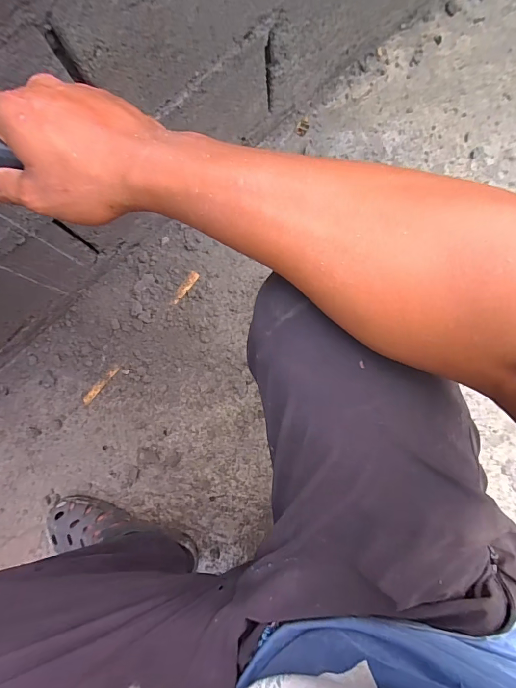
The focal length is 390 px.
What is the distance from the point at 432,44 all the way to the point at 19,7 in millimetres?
796

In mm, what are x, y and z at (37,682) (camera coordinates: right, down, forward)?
(-164, 251, 284)

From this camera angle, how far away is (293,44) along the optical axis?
62.9cm

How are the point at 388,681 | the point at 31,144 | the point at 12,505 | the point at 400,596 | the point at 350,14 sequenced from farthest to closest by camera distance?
the point at 12,505 > the point at 350,14 > the point at 400,596 > the point at 388,681 > the point at 31,144

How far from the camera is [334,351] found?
0.240 metres

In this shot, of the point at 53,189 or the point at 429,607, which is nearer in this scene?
the point at 53,189

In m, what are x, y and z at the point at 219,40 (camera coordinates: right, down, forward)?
(-0.051, -0.398, 0.514)

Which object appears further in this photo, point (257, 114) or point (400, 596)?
point (257, 114)

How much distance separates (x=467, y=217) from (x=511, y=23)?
96.6 cm

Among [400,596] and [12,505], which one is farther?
[12,505]

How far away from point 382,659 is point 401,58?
3.236 feet

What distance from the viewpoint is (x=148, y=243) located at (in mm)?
789

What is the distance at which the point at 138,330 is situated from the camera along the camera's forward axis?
2.500 ft

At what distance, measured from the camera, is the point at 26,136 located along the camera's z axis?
0.227m

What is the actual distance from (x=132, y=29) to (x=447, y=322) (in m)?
0.466

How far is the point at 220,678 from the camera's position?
1.087ft

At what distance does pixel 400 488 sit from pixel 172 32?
53.8 centimetres

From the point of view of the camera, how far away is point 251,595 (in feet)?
1.169

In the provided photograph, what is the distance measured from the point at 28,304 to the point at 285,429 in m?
0.589

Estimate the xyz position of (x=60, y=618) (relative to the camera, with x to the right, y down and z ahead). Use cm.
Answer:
(-16.3, 22.7, 31.8)

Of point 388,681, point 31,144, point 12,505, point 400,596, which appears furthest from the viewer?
point 12,505

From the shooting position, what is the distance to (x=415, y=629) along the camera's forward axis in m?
0.318

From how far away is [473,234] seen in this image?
0.544 feet
